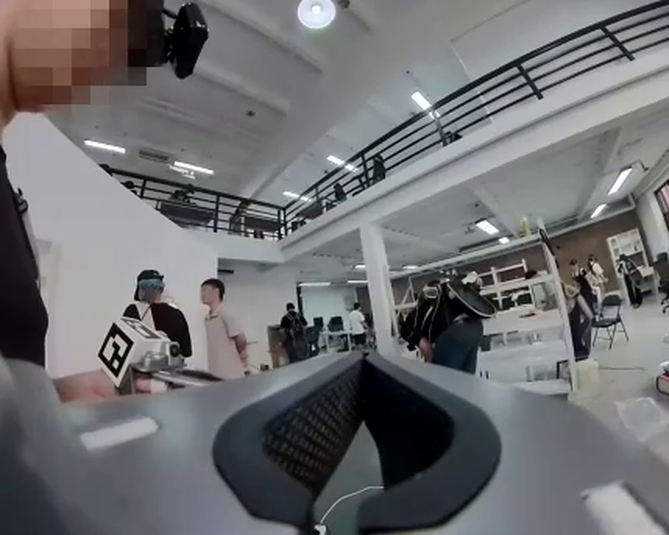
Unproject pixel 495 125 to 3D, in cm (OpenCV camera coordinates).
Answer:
(159.9, -141.5, 176.4)

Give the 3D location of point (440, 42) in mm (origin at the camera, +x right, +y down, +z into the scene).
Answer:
(1470, -3293, 2302)

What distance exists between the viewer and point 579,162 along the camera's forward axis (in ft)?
6.65

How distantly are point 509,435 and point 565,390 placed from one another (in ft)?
9.92

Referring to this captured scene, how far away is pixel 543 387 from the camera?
1903 millimetres

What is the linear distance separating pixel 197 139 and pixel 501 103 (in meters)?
6.77

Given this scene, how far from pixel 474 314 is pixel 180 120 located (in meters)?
6.91

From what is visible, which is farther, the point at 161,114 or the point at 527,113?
the point at 161,114

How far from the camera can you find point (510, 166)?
1848mm

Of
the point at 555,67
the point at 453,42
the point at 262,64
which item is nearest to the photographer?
the point at 555,67

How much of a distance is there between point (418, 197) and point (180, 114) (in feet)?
18.98

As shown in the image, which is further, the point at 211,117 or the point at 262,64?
the point at 211,117

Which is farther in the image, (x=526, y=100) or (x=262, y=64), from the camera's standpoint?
(x=262, y=64)

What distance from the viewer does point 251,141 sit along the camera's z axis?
5.70 meters

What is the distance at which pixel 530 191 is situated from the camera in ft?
9.37

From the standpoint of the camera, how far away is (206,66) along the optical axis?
3464mm

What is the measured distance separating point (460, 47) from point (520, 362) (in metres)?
4.24

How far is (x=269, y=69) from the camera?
380.0 centimetres

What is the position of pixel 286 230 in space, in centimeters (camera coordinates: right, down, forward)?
(-110.1, -83.0, 525.5)

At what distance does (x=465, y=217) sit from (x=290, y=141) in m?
4.16

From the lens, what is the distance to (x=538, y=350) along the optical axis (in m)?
1.94

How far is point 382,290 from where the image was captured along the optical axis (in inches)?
118.17

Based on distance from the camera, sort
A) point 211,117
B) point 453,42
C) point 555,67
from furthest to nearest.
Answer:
point 211,117, point 453,42, point 555,67
